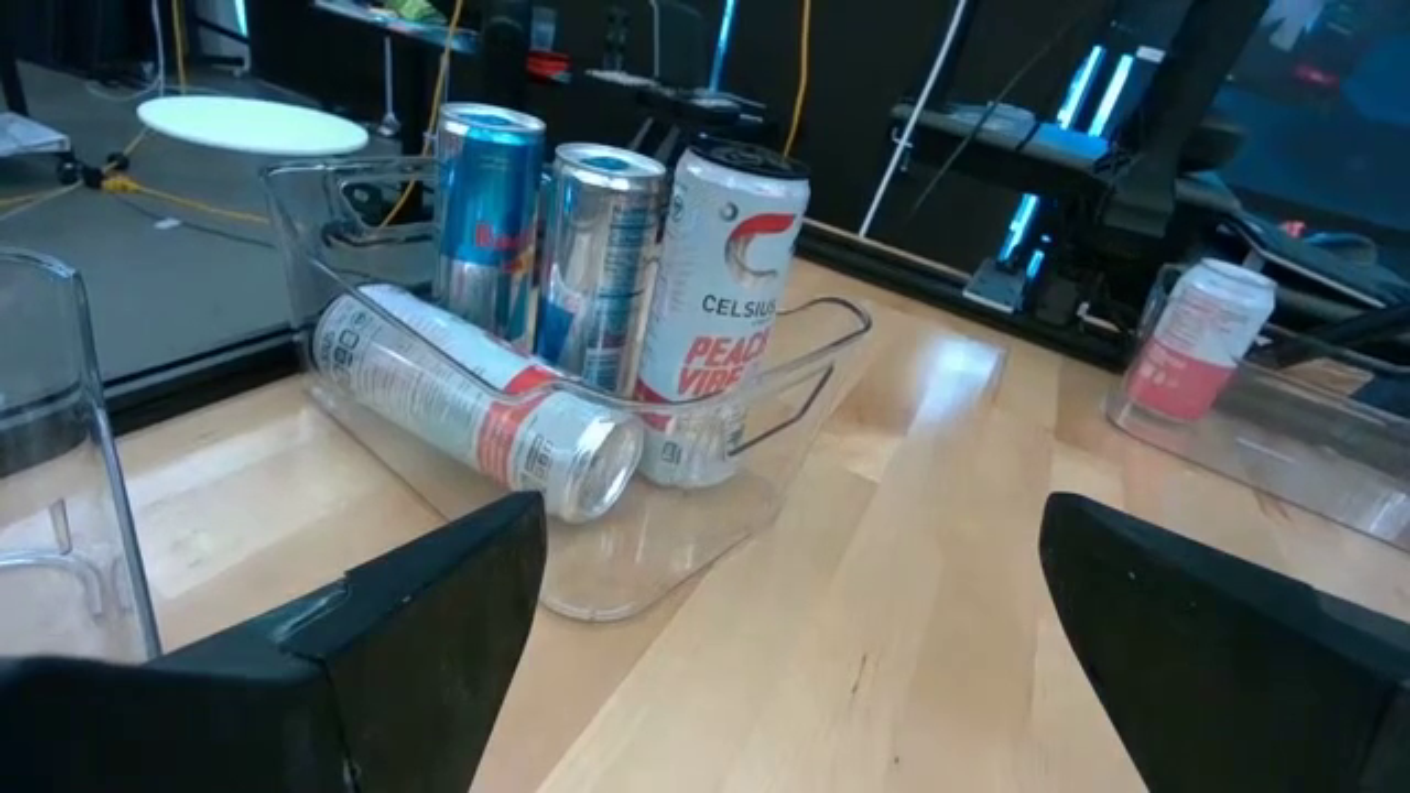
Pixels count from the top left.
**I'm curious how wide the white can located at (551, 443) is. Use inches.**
2.1 inches.

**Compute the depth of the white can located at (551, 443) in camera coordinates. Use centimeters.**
28.9 centimeters.

